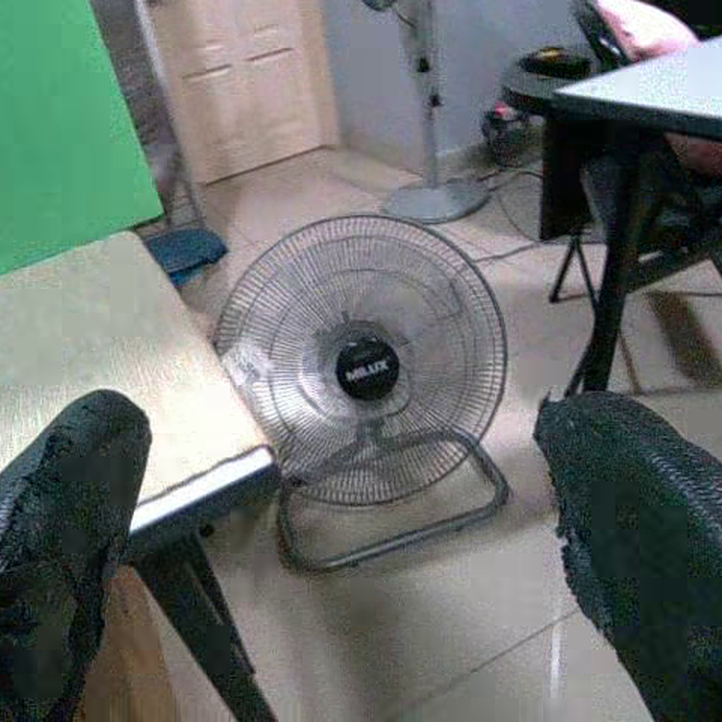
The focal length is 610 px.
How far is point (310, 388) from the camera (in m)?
0.849
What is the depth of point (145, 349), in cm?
36.2
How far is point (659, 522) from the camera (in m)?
0.068
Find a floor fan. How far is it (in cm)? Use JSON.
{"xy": [366, 363], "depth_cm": 81.6}
